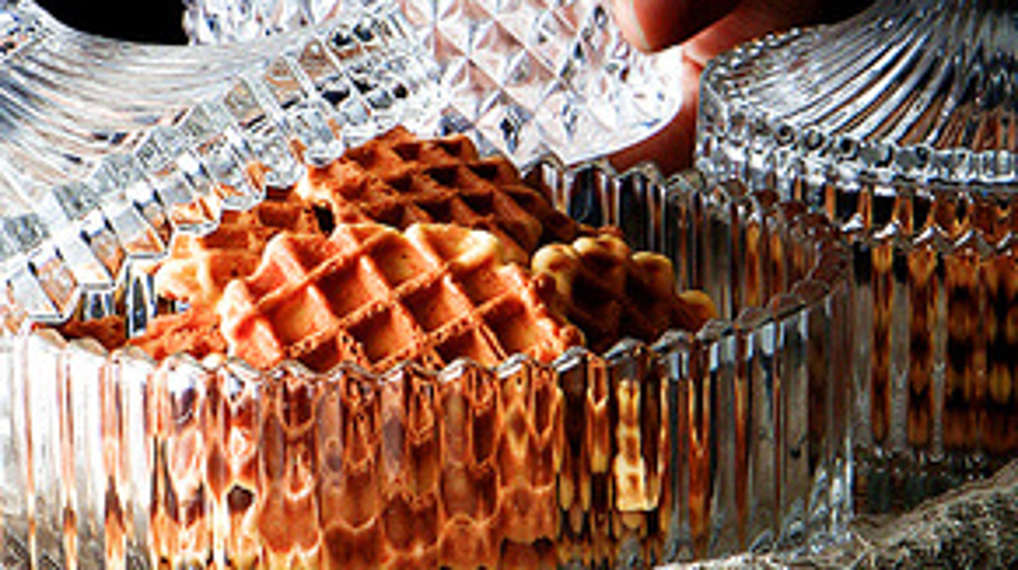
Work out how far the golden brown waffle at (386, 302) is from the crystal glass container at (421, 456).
3.1 cm
